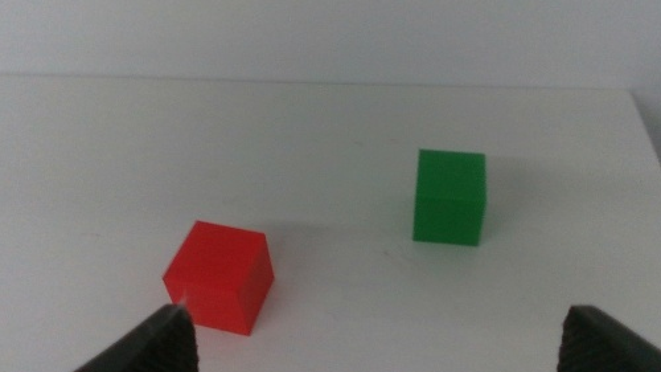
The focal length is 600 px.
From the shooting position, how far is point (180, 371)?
0.107 m

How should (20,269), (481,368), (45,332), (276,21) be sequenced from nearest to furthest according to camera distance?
(481,368) → (45,332) → (20,269) → (276,21)

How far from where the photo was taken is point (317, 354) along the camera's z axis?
15.78 inches

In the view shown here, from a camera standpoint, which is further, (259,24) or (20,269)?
(259,24)

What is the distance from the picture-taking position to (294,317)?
42.2 centimetres

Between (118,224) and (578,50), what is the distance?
17.38 inches

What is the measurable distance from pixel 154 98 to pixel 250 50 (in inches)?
4.25

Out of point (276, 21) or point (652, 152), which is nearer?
point (652, 152)

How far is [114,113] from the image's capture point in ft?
1.941

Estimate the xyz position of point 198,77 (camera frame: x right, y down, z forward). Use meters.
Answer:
(-0.138, -0.114, 0.633)

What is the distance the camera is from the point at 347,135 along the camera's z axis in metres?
0.559

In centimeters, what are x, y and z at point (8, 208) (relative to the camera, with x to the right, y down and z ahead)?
(-26.3, 1.8, 50.1)

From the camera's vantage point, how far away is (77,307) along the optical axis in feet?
1.428

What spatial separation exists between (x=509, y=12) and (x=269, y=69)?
242 mm

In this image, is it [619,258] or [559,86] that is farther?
[559,86]

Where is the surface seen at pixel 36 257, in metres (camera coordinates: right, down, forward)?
(-0.224, 0.055, 0.467)

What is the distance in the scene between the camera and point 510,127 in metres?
0.553

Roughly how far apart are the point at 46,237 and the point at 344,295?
0.241 meters

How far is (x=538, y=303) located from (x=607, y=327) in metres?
0.333

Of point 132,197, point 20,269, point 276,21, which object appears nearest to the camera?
point 20,269

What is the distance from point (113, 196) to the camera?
1.680 feet

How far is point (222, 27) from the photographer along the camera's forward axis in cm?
58.9

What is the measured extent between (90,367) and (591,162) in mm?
500
